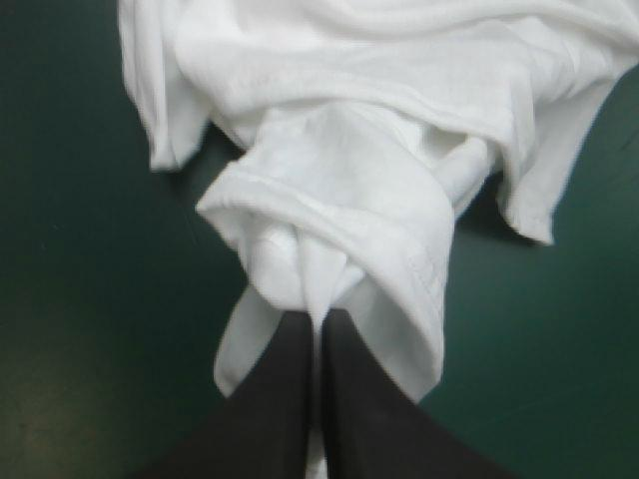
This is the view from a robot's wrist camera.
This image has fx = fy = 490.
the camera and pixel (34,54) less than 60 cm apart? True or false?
true

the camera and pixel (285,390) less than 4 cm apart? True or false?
false

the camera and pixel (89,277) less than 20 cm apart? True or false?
false

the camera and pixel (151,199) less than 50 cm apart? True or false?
true

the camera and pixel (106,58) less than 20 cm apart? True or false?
false

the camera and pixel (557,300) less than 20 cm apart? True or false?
false

